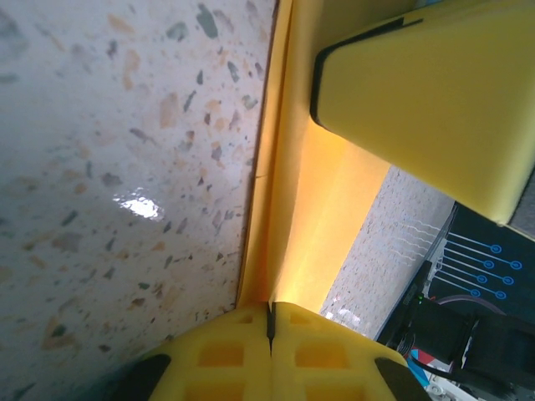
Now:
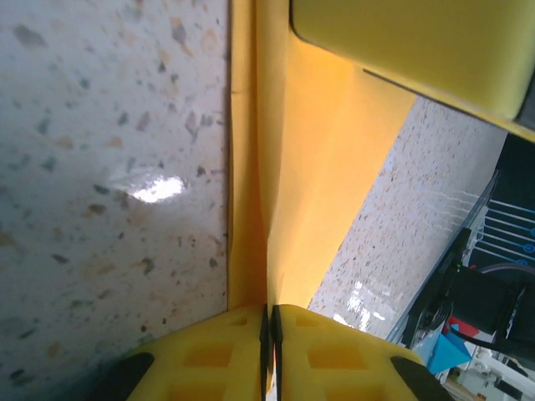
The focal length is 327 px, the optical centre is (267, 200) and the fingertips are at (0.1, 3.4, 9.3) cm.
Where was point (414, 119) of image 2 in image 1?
[389, 179]
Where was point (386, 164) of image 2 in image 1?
[365, 220]
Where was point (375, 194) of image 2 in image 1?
[354, 246]
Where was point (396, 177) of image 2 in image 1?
[372, 229]
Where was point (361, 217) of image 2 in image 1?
[341, 268]
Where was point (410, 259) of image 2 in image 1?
[379, 296]
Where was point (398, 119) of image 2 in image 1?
[377, 181]
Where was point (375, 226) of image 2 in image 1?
[352, 274]
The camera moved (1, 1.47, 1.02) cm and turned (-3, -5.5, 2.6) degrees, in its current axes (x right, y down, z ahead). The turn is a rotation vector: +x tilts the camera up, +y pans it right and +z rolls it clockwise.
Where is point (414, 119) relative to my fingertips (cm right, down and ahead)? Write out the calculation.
Same point in image 1: (389, 179)
Lens distortion: small
Corrected for the turn = (389, 179) rotated by (3, 5.5, -2.6) degrees = (425, 154)
Shift in y = 154 − 119 = 35 px
Pixels from centre = 154 − 200 = -46 px
Depth = (focal length × move down − pixels from centre × move ahead) ÷ shift = (327 × 1.47 − (-46) × 1.02) ÷ 35 = (480.69 − (-46.92)) ÷ 35 = 527.61 ÷ 35 = 15.1 cm
Right of the camera = (x − centre x) × depth ÷ focal length = (414 − 267) × 15.1 ÷ 327 = 6.8 cm
Down from the camera = (y − centre y) × depth ÷ focal length = (119 − 200) × 15.1 ÷ 327 = -3.7 cm
From the fingertips = (right, down, depth) − fingertips = (6.8, -3.7, 15.1) − (0.1, 3.4, 9.3) = (6.7, -7.1, 5.8) cm
Would the fingertips close on that exact spot? no
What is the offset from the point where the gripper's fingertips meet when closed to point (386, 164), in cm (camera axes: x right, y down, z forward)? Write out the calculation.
Same point in image 1: (365, 220)
Lens distortion: small
Corrected for the turn = (365, 220) rotated by (3, 5.5, -2.6) degrees = (401, 198)
Shift in y = 198 − 164 = 34 px
Pixels from centre = 198 − 200 = -2 px
Depth = (focal length × move down − pixels from centre × move ahead) ÷ shift = (327 × 1.47 − (-2) × 1.02) ÷ 34 = (480.69 − (-2.04)) ÷ 34 = 482.73 ÷ 34 = 14.2 cm
Right of the camera = (x − centre x) × depth ÷ focal length = (386 − 267) × 14.2 ÷ 327 = 5.2 cm
Down from the camera = (y − centre y) × depth ÷ focal length = (164 − 200) × 14.2 ÷ 327 = -1.6 cm
From the fingertips = (right, down, depth) − fingertips = (5.2, -1.6, 14.2) − (0.1, 3.4, 9.3) = (5.1, -5.0, 4.9) cm
Would the fingertips close on that exact spot? no
